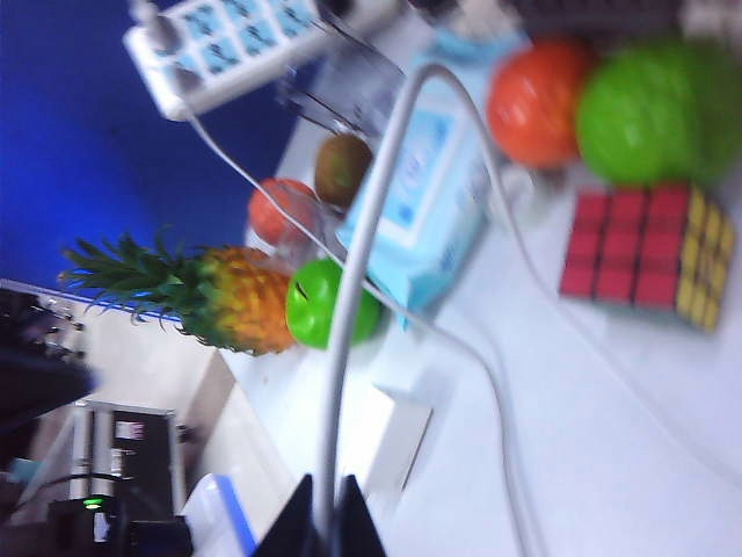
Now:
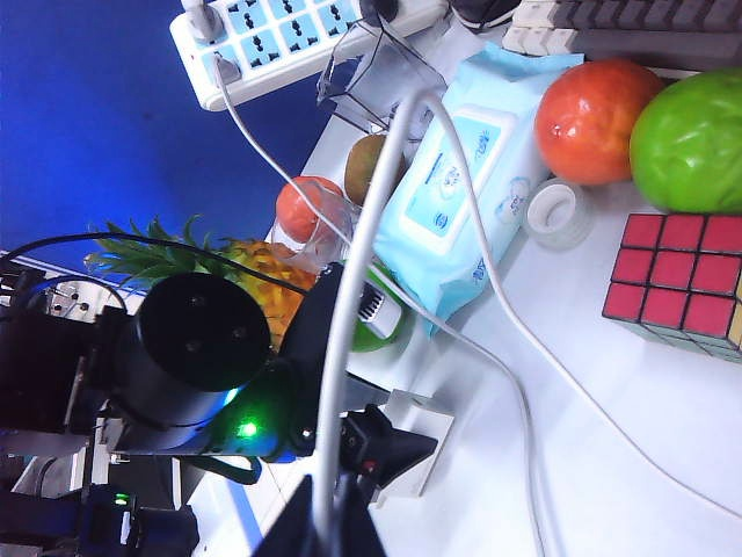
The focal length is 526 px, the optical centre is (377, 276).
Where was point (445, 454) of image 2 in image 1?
[426, 445]
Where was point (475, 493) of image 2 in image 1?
[455, 482]
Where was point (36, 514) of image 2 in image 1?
[27, 535]
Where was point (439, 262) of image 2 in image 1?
[408, 256]
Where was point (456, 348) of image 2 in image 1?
[429, 341]
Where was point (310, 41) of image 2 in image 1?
[269, 44]
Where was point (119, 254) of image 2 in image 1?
[92, 269]
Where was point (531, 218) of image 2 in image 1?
[493, 205]
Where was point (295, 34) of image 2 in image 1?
[254, 39]
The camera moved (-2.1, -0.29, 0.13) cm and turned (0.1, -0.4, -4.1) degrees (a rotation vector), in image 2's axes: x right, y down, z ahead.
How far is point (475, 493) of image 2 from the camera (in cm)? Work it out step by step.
Same point in image 1: (455, 482)
Lens distortion: small
Without the rotation = (455, 482) rotated by (-0.1, 0.4, 4.1) degrees = (444, 488)
Disparity in x = 444 - 475 = -31 px
Pixels from centre = 444 - 377 = 67 px
Depth = (focal length * move right - pixels from centre * move ahead) / disparity = (526 * (-2.1) - 67 * 0.13) / (-31) = (-1104.6 - 8.71) / (-31) = -1113.31 / (-31) = 35.9 cm
